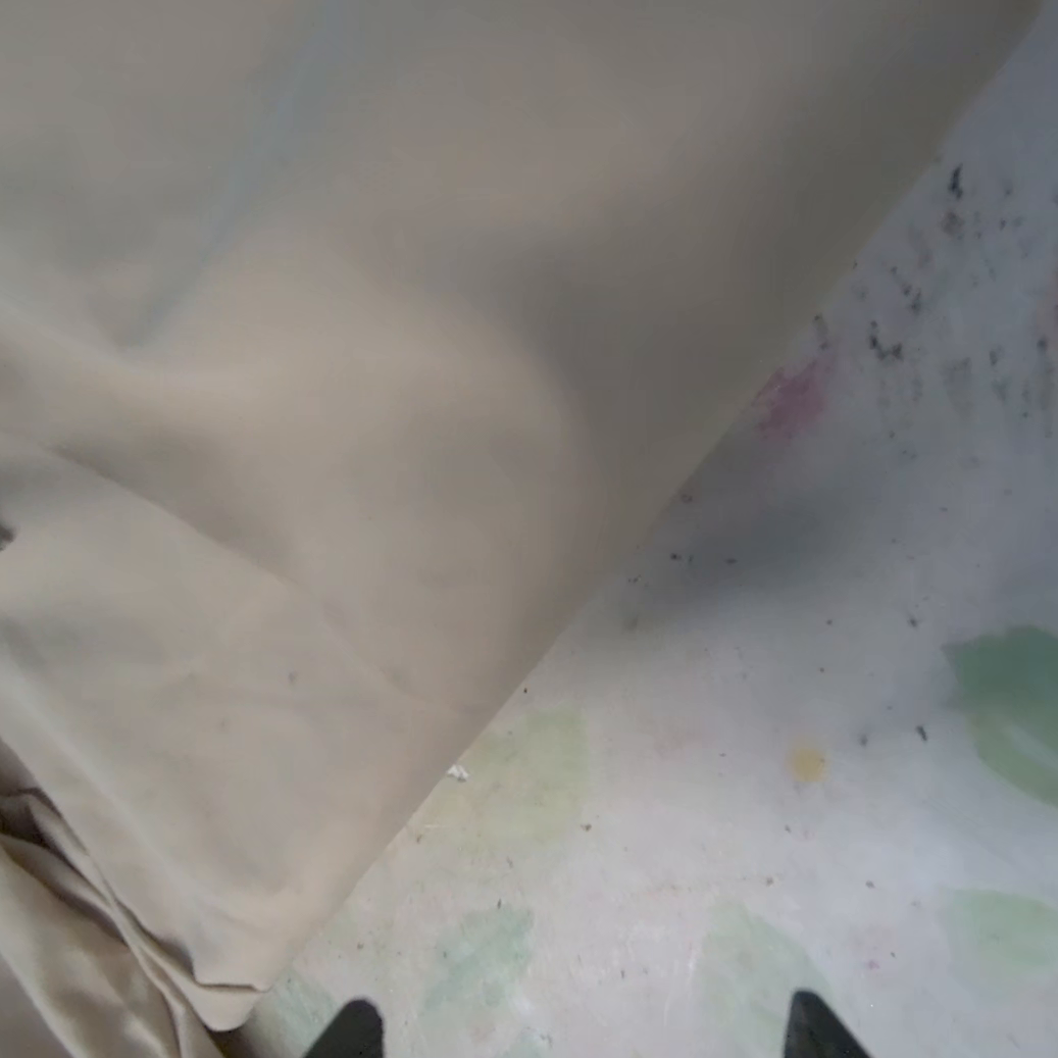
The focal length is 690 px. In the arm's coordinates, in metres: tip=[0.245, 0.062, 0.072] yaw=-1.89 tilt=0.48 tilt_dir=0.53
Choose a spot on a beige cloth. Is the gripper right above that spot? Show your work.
Beige cloth: at (320, 297)
Where the gripper would land: (664, 836)
Offset right in the image ≈ -0.062 m
Offset up in the image ≈ 0.104 m
Image right, in the arm's axes = (cos(yaw), sin(yaw)) = (cos(-1.89), sin(-1.89)) = (-0.314, -0.949)
Image up, in the arm's axes = (-sin(yaw), cos(yaw)) = (0.949, -0.314)
Move = offset right × image right + offset up × image up = -0.062 × (-0.314, -0.949) + 0.104 × (0.949, -0.314) = (0.118, 0.026) m
Target = tip + move = (0.245, 0.062) + (0.118, 0.026) = (0.363, 0.088) m
Length of the move = √(0.118² + 0.026²) = 0.121 m
Lined up (within 0.02 m)? 0.121 ≥ 0.02, so no
